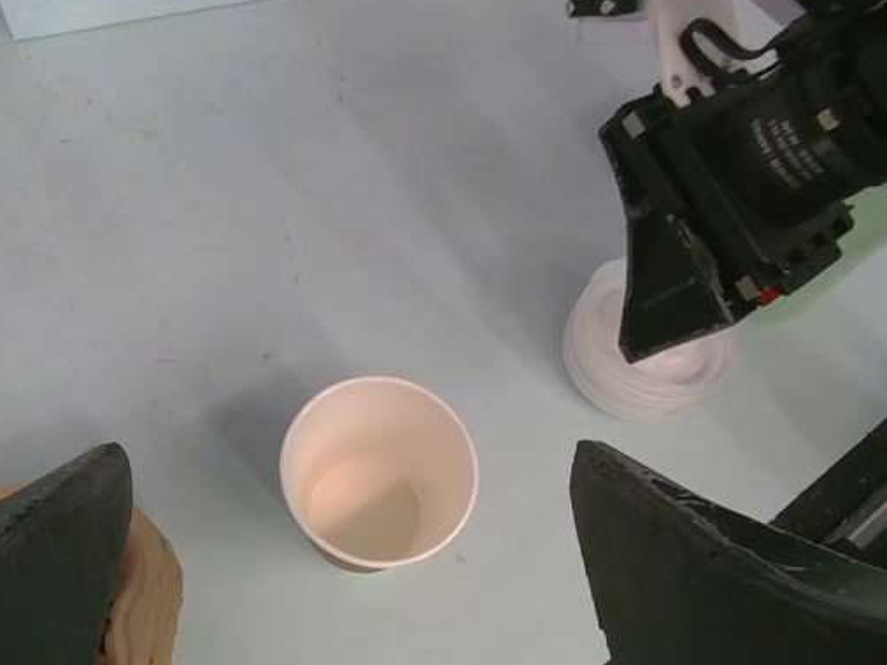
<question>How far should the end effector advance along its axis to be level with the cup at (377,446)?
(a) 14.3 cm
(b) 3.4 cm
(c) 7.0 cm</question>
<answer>a</answer>
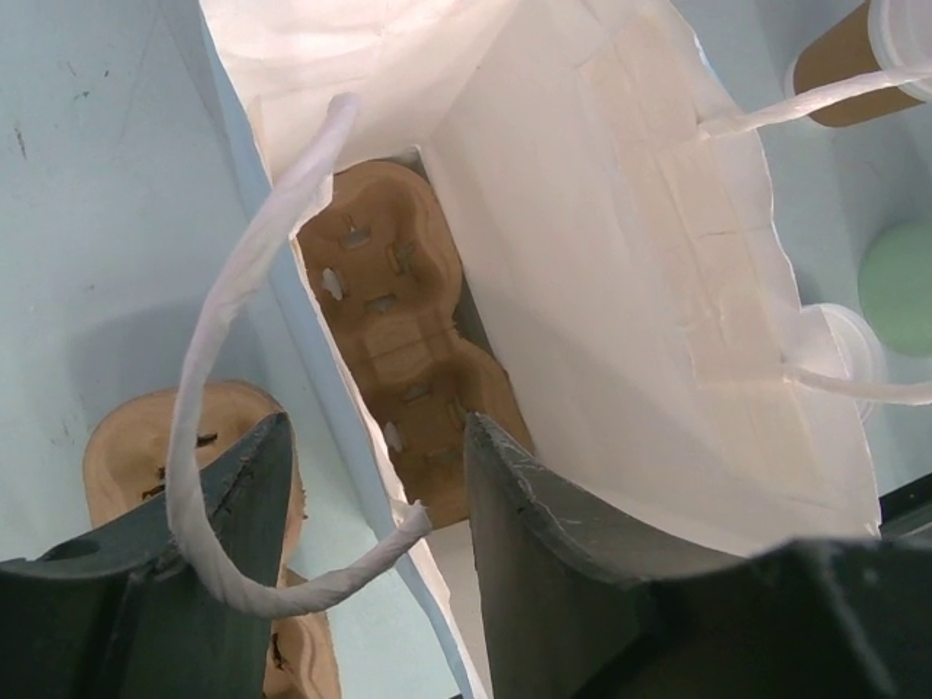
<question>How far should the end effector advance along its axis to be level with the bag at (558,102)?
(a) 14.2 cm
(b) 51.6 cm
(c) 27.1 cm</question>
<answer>a</answer>
